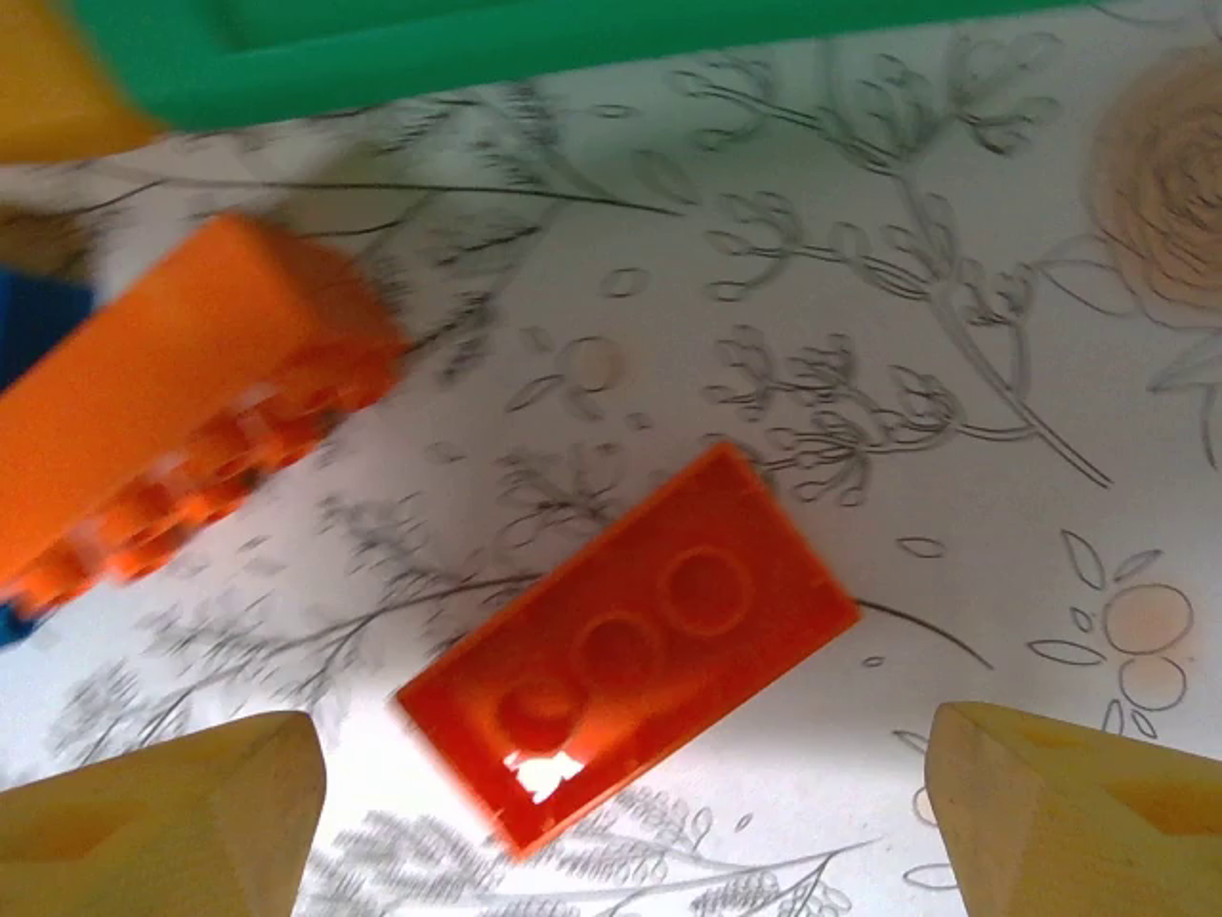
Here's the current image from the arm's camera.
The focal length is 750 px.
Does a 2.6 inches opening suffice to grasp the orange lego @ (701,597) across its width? Yes
